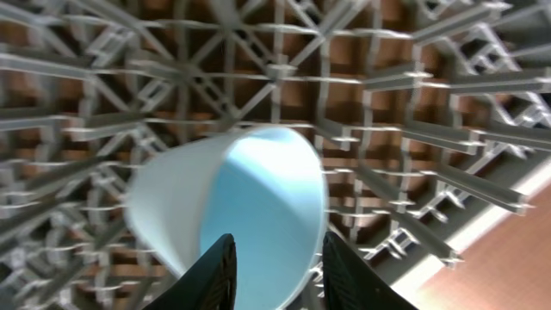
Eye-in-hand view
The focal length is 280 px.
**Question:** Estimate depth: the surface at column 393, row 244. Use cm. Number only.
**Answer:** 25.5

**Question:** Estimate depth: the surface at column 161, row 134. Use cm. Number only.
**Answer:** 23.6

**Question:** Estimate depth: the surface at column 511, row 61. Use cm. Number only.
**Answer:** 22.3

**Question:** Estimate depth: the surface at column 255, row 204. Use cm. Number only.
**Answer:** 15.3

**Question:** Estimate depth: the surface at column 529, row 201. Use cm. Number only.
**Answer:** 26.7

